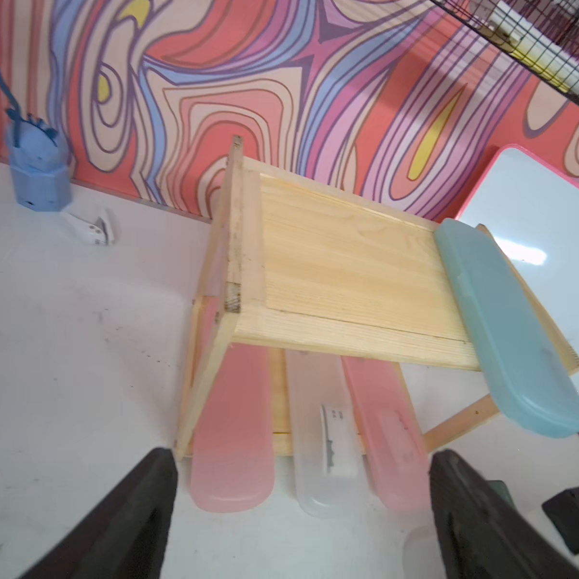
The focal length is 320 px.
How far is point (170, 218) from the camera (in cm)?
52.2
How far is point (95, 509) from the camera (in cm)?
7.0
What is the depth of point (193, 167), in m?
0.522
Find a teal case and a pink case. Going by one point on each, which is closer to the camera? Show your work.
Teal case: pixel (531, 387), depth ≈ 22.4 cm
Pink case: pixel (396, 453), depth ≈ 37.2 cm
Comparison: 22.4 < 37.2
Closer: teal case
